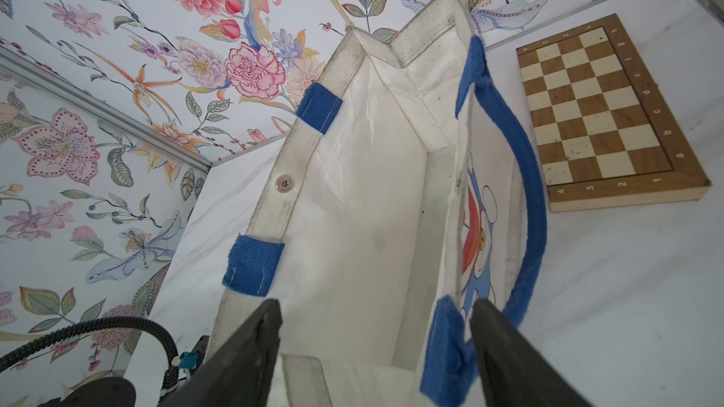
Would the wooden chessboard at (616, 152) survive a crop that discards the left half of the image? Yes
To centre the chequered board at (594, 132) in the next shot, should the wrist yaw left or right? Right
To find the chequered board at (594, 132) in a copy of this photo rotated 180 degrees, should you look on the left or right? Left
